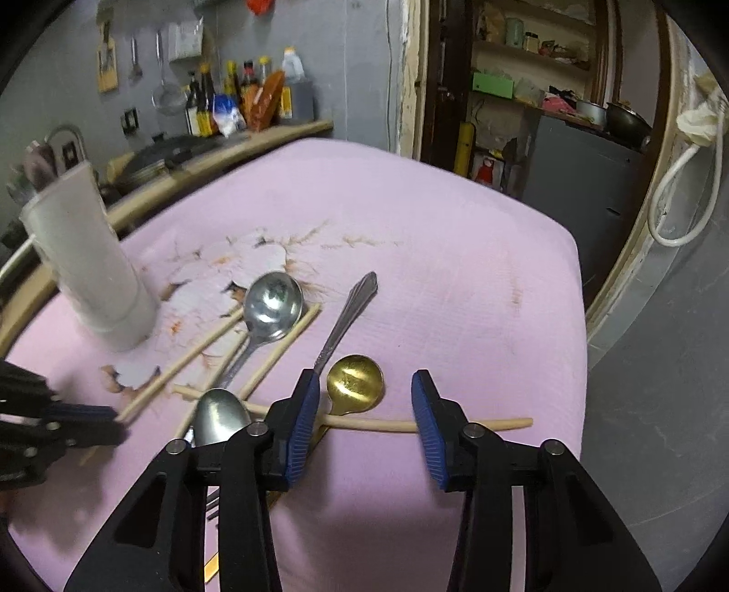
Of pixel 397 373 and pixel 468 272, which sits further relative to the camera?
pixel 468 272

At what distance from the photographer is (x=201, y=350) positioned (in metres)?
0.157

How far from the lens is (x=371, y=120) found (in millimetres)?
654

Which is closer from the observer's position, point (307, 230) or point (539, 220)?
point (307, 230)

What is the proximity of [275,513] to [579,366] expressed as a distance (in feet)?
0.644

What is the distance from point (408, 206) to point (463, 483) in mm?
257

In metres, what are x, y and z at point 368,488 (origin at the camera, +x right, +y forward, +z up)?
(0.003, 0.102, -0.080)

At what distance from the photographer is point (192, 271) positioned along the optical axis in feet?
0.681

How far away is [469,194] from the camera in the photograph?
0.300 m

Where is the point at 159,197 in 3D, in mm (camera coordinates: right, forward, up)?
(-356, 372, 188)

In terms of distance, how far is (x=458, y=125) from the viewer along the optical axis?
1267mm

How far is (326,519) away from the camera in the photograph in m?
0.092

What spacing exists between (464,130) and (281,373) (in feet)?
5.508

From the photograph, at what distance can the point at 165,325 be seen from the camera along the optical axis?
0.545ft

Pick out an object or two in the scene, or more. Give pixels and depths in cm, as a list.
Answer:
- small gold spoon [356,378]: 12.8 cm
- crosswise wooden chopstick [510,424]: 11.5 cm
- patterned steel handle [349,319]: 17.3 cm

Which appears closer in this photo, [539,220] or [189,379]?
[189,379]

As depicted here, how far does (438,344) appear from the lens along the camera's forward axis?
15.7cm

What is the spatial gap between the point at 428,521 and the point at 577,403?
11.3 centimetres
